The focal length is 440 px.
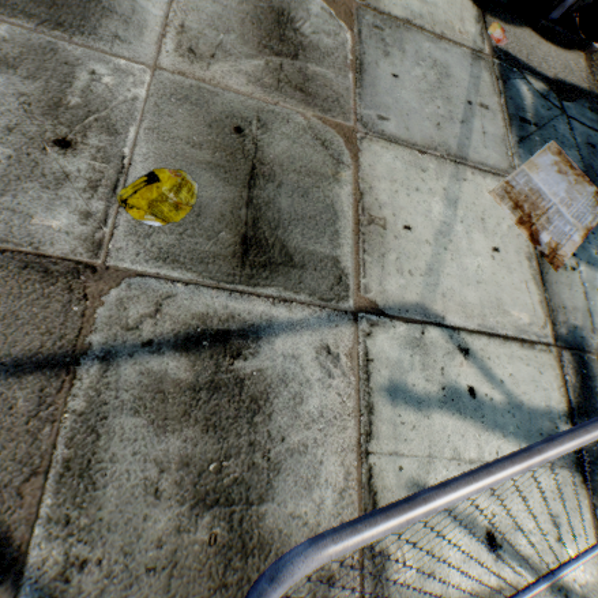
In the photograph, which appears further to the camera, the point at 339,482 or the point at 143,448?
the point at 339,482

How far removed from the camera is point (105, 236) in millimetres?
2959

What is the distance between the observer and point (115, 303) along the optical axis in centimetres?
286

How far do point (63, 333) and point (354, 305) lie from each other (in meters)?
2.09

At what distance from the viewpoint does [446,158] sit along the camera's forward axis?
178 inches

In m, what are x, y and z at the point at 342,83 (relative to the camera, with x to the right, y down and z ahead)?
(0.45, -2.25, 4.32)

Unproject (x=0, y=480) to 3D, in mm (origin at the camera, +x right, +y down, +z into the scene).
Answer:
(-1581, 943, 2385)

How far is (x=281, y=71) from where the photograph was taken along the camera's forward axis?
406cm

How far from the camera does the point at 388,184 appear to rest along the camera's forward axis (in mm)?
4106

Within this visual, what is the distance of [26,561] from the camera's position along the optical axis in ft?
7.68

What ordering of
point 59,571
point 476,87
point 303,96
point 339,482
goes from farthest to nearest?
1. point 476,87
2. point 303,96
3. point 339,482
4. point 59,571

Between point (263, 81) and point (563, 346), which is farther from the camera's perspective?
point (563, 346)

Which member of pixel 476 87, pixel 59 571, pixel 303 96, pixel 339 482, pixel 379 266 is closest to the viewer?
pixel 59 571

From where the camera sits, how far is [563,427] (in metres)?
3.95

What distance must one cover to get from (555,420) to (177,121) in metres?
4.08

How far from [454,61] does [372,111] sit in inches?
68.9

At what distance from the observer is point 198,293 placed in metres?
3.09

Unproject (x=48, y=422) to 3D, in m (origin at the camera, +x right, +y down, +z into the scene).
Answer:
(-1.43, 0.69, 2.54)

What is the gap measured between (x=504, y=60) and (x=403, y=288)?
407cm

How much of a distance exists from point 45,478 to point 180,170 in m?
2.21

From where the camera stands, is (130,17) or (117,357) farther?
(130,17)

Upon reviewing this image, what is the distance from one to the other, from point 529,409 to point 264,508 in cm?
242

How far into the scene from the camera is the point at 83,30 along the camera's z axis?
3.38m
